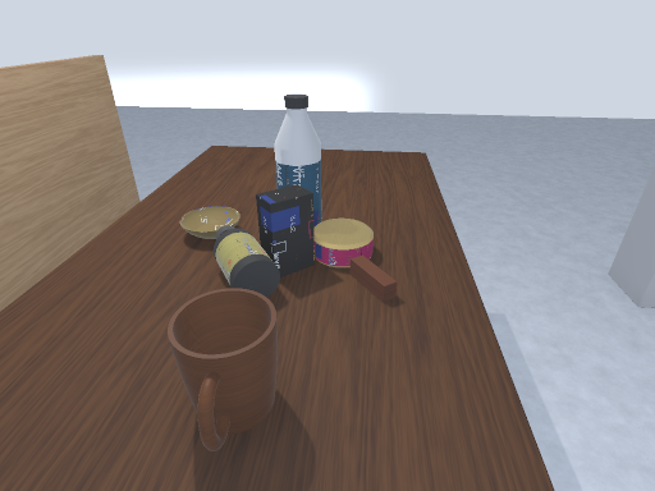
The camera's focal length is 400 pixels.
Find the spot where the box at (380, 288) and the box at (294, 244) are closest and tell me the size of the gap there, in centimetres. 5.0
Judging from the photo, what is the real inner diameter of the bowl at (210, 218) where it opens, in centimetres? 8.3
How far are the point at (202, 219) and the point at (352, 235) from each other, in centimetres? 24.5
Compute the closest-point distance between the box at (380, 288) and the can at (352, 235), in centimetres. 0.7
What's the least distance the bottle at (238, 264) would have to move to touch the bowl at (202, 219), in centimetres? 2.2
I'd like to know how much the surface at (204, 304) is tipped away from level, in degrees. 88
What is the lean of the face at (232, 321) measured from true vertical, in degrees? 3
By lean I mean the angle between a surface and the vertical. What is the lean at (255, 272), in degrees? 0
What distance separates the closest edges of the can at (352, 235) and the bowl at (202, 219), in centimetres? 11.4
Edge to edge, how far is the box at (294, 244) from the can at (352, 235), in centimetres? 0.6
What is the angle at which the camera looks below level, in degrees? 30
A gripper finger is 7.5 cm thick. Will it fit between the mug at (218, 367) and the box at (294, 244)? yes
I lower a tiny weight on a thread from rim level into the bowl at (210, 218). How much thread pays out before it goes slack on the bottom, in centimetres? 2.0
